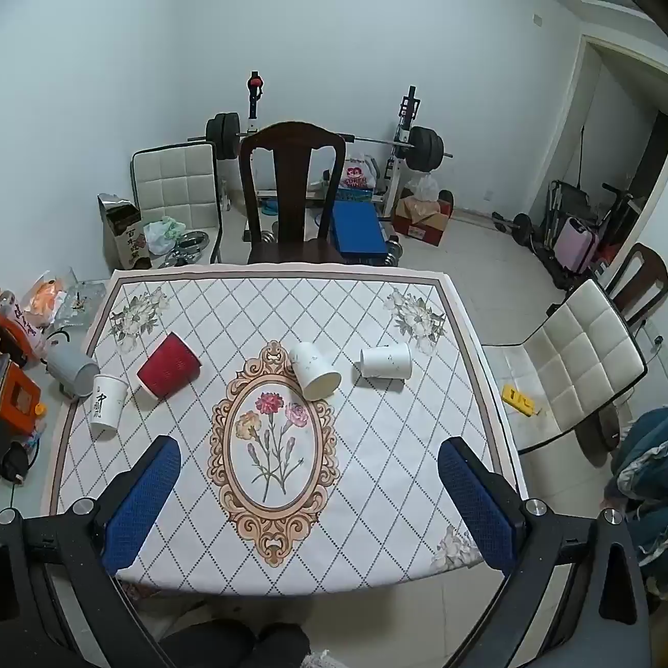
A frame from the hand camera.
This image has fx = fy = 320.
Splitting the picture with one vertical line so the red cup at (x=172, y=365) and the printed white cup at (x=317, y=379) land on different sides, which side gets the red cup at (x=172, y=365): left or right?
left

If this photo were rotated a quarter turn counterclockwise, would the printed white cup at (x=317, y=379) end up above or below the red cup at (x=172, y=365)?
above

